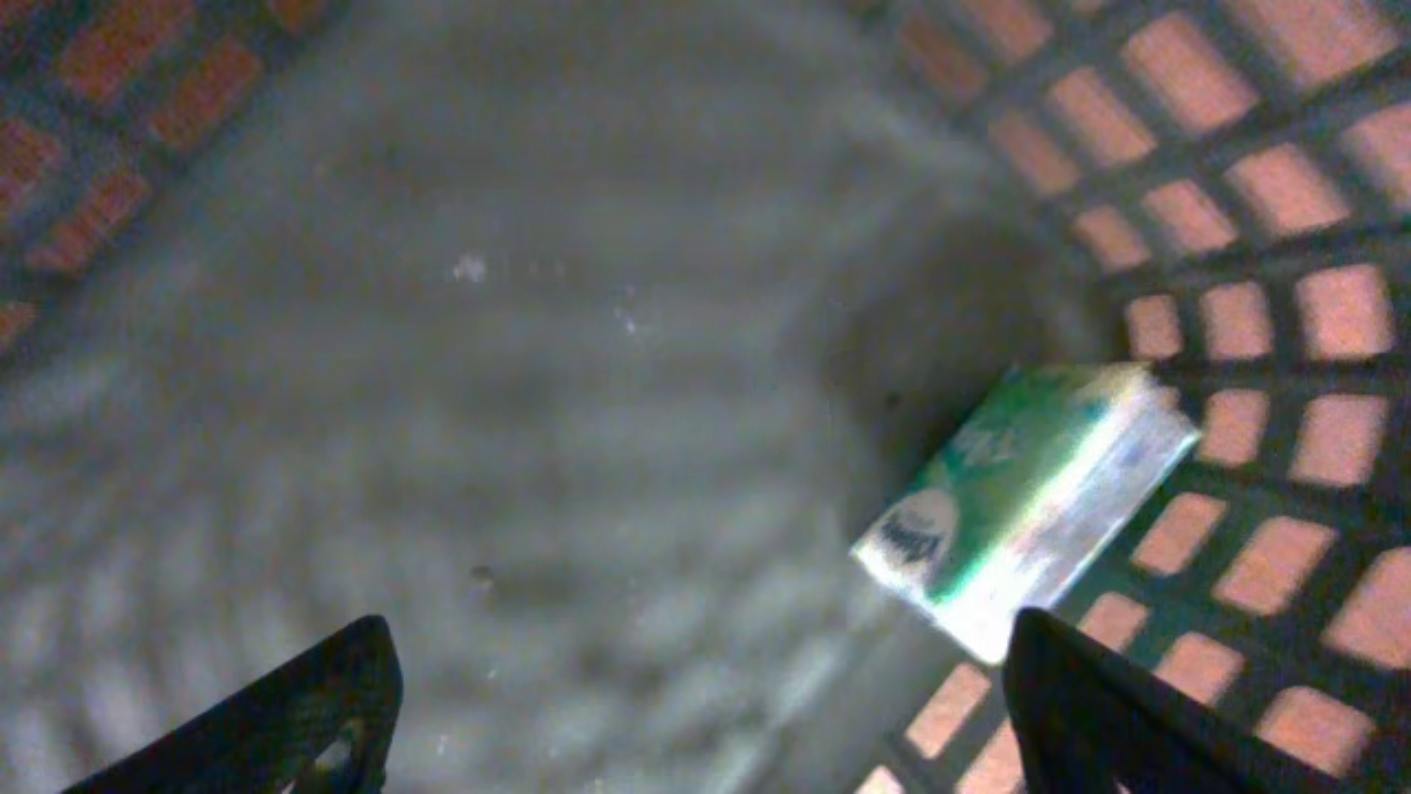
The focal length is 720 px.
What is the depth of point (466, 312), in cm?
18.7
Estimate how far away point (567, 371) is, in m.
0.193
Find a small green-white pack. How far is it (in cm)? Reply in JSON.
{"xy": [1010, 510], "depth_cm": 16.2}
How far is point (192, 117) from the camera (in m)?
0.154
